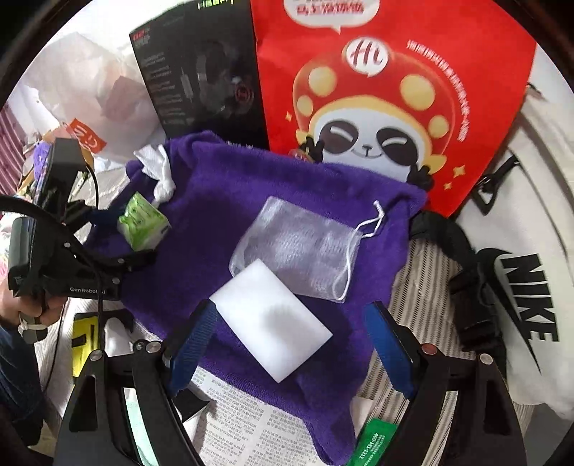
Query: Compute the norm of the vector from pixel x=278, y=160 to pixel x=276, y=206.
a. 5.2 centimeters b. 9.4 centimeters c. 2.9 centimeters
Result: a.
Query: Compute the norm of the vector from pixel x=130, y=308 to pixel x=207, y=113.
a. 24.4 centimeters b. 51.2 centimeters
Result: a.
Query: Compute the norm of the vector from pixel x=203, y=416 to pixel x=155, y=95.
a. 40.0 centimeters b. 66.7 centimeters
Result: a.
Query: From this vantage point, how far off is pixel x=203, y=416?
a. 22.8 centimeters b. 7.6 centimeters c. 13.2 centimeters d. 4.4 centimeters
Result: c.
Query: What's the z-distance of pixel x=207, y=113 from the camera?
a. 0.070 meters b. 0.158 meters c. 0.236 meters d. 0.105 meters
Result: c.
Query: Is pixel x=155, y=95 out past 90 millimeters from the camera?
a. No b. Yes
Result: b.
